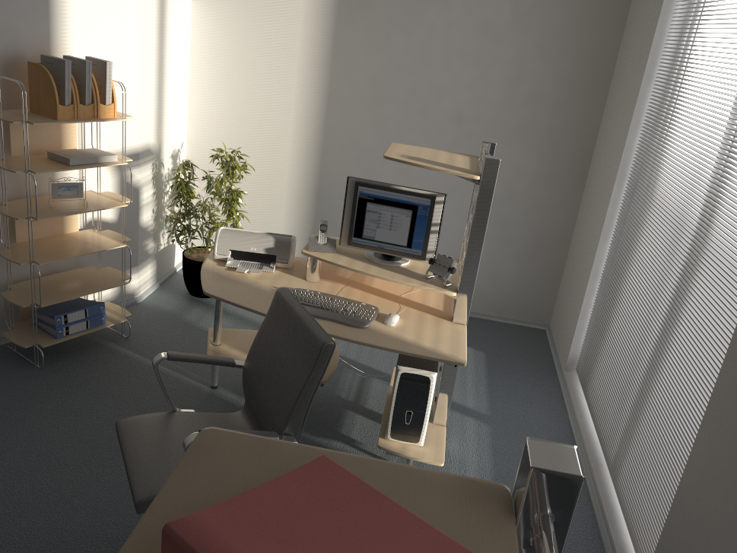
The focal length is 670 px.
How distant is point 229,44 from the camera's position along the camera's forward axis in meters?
4.88

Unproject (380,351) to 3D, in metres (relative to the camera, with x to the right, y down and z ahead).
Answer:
(0.08, 0.50, 4.57)

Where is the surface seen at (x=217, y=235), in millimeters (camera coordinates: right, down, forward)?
(-823, -225, 3688)

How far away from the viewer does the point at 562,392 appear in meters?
4.36

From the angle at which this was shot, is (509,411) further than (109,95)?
Yes

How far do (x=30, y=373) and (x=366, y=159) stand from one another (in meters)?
2.66

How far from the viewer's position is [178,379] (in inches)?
154

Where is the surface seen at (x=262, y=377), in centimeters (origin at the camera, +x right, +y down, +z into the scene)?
(-40, 38, 256)

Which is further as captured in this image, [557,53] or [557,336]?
[557,336]

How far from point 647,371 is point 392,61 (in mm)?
2782

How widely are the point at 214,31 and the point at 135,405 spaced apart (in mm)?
2766

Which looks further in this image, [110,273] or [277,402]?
[110,273]

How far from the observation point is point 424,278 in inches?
135

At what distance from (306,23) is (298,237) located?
158 cm

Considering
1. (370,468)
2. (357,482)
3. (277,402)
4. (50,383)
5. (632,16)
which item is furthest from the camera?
(632,16)

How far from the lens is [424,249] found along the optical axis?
11.4 feet

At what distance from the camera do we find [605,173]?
14.2 feet

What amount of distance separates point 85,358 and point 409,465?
344 centimetres

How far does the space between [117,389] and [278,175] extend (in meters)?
2.13

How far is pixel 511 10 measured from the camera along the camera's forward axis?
4547 millimetres

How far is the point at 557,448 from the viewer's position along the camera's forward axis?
37.1 inches

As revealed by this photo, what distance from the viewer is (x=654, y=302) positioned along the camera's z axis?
3.21 m

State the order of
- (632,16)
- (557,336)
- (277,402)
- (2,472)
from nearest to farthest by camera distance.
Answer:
(277,402) → (2,472) → (632,16) → (557,336)
